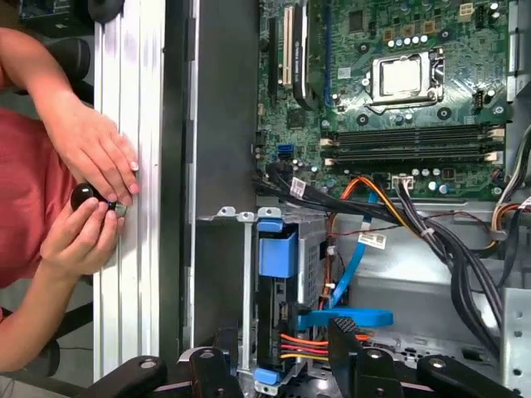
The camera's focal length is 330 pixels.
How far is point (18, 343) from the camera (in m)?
0.547
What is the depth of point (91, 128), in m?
0.477
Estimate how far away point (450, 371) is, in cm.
10.0
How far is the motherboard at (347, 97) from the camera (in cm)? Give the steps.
Physical size ~ 24.4 cm
Edges: (259, 96), (506, 100)
Apparent size = sqrt((506 - 259)**2 + (100 - 96)**2) = 247 px
Depth = focal length * physical size / apparent size = 330 * 24.4 / 247 = 32.6 cm
